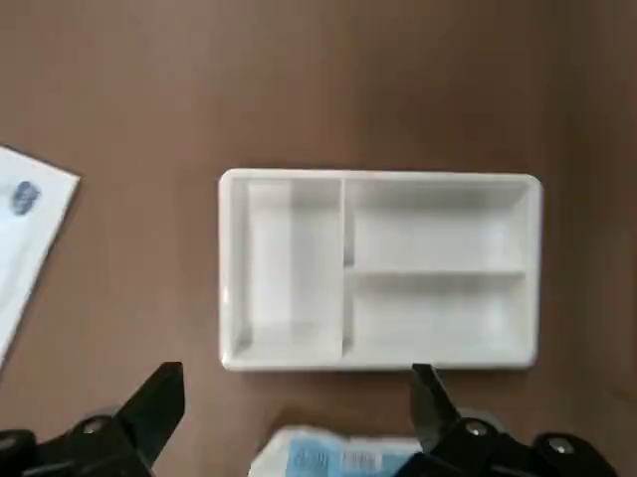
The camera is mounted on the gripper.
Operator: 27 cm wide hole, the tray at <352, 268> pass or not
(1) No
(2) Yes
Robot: (2) Yes
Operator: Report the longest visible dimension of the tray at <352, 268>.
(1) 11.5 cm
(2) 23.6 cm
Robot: (2) 23.6 cm
